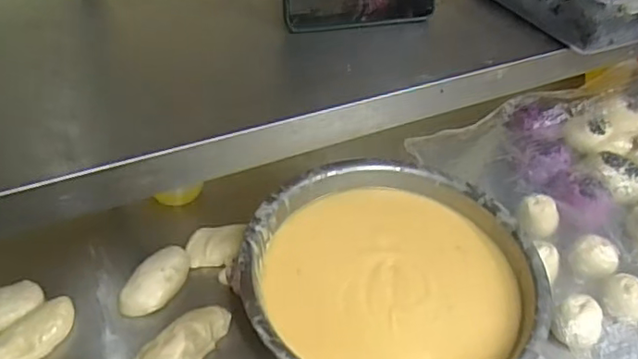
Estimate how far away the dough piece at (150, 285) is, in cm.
66.3
